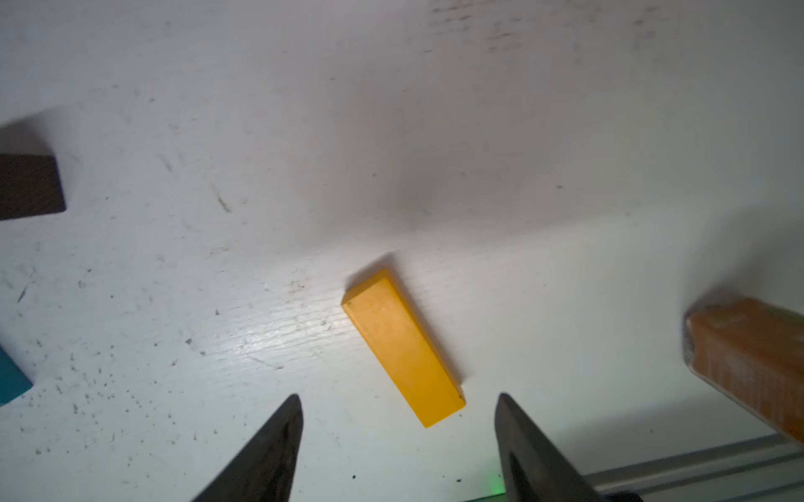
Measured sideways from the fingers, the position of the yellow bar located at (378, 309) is 13 millimetres left.
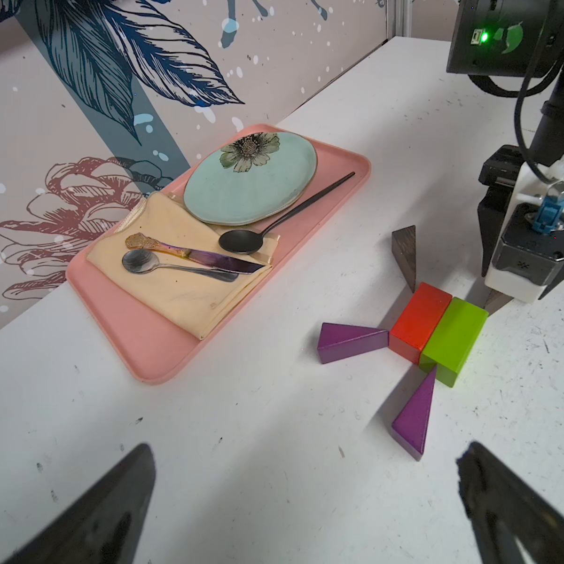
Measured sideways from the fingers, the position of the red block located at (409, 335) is 86 millimetres right.
